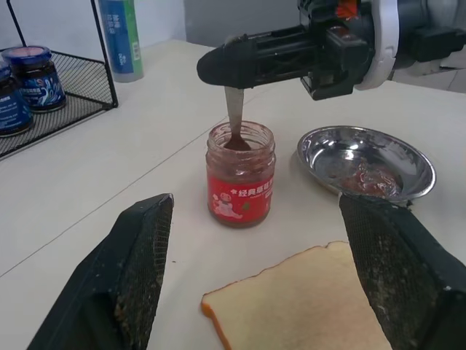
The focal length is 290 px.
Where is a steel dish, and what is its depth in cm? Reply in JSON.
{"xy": [368, 157], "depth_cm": 33.5}
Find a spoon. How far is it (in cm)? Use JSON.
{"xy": [233, 117], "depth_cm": 22.3}
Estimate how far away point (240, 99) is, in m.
0.21
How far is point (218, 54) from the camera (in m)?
0.18
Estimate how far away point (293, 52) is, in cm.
17.1
